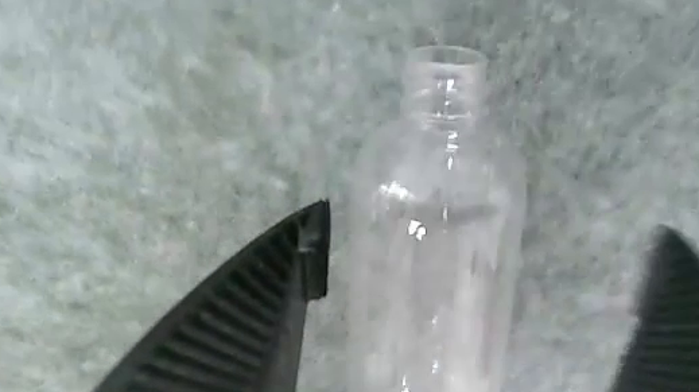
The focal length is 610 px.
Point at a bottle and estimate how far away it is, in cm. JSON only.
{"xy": [438, 193], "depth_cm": 15.2}
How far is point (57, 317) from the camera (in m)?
0.19
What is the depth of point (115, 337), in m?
0.19
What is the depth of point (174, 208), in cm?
17.5
